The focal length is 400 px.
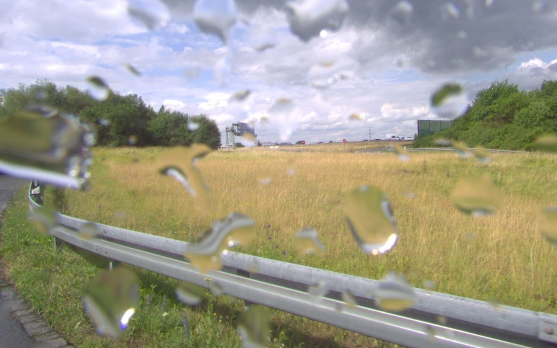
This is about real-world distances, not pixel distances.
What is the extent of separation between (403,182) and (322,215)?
10.4m

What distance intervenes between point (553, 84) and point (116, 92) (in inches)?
2964

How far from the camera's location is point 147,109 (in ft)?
249

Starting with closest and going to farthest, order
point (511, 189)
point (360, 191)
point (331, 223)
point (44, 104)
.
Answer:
point (331, 223)
point (360, 191)
point (511, 189)
point (44, 104)

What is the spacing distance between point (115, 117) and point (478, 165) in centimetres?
5732

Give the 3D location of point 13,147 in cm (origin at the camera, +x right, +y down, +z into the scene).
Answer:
(-1513, -145, 2309)

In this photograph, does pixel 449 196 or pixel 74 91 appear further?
pixel 74 91

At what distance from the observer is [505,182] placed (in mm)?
19540

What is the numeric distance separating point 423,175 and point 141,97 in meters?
66.0

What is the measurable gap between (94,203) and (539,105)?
5960cm

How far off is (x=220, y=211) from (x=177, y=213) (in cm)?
103

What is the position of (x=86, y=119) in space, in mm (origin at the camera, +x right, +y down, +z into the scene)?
(-32413, -8814, 67793)

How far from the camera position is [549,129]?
50371mm

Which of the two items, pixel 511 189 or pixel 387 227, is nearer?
pixel 387 227

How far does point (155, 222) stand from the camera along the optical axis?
866 cm

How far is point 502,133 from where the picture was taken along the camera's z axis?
54.3 m

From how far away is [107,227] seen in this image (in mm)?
6982

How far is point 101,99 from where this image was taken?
70.6 meters

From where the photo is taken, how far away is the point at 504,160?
3014cm

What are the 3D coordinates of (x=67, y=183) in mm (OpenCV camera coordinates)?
(-8614, 363, 16572)

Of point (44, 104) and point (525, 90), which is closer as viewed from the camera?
point (525, 90)

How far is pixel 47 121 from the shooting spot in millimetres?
64994

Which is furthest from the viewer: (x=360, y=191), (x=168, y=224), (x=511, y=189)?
(x=511, y=189)
